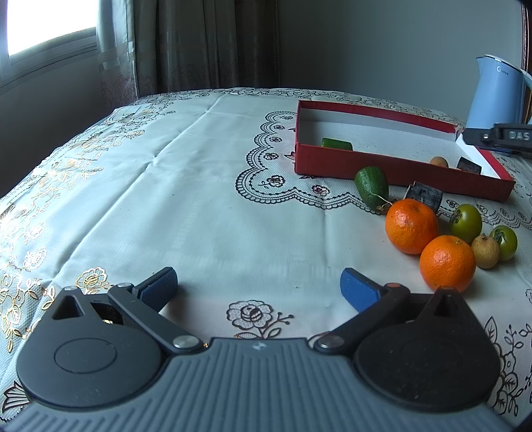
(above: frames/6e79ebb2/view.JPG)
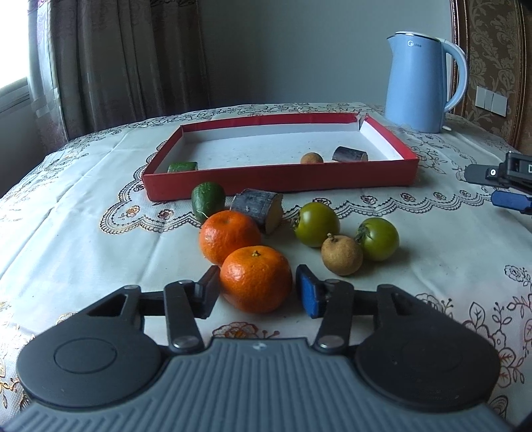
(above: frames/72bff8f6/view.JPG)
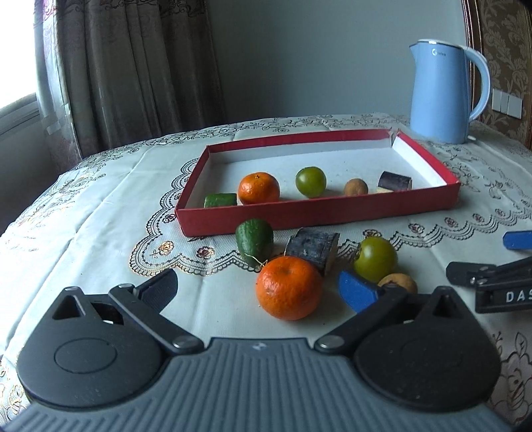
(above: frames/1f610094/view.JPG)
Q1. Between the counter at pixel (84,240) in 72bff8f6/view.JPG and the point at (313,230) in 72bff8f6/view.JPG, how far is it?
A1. Around 227 mm.

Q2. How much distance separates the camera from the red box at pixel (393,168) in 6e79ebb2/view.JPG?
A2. The depth is 224 mm.

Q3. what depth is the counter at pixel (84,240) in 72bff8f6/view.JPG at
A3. It's 212 mm away.

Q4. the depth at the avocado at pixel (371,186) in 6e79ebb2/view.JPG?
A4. It's 202 mm away.

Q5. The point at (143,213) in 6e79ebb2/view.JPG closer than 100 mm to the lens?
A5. no

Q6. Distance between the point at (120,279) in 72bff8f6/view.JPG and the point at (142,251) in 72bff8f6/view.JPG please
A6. It's about 35 mm.

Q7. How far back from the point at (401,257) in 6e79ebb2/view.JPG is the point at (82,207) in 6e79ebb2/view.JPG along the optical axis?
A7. 54 mm behind.

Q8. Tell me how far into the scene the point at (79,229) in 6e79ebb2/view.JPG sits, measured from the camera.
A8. It's 192 mm away.

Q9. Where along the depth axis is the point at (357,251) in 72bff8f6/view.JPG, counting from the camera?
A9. Depth: 159 mm.

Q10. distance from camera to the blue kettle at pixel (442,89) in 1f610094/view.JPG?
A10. 371 mm, roughly.

